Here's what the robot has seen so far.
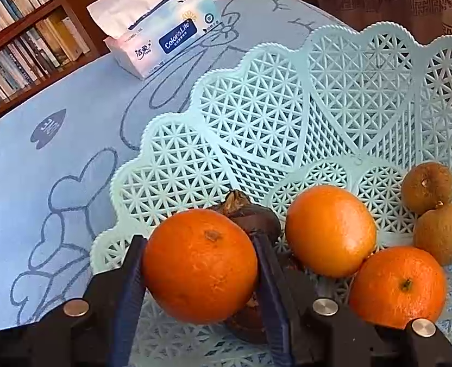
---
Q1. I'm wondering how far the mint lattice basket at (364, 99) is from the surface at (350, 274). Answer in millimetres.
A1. 109

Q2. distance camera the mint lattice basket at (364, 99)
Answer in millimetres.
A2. 185

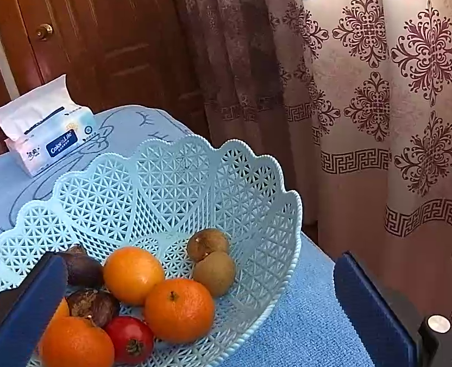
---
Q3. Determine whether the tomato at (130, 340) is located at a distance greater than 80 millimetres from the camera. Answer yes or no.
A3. yes

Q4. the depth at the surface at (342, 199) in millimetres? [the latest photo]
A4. 739

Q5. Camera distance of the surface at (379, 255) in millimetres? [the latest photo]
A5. 585

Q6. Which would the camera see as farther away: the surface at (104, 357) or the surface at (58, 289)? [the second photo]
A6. surface at (104, 357)

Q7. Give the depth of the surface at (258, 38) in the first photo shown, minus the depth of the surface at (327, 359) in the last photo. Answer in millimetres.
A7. 167

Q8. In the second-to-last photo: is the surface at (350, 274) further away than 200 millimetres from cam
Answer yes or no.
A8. no

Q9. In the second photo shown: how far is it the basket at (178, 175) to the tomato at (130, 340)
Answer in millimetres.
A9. 149

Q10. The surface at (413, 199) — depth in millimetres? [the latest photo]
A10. 471

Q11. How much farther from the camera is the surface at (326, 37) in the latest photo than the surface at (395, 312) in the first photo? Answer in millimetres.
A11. 459

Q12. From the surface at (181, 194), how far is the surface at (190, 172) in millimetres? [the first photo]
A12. 14

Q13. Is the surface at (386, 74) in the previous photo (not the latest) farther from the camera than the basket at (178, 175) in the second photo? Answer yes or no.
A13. no

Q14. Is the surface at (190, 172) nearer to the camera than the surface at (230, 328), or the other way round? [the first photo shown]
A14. surface at (230, 328)

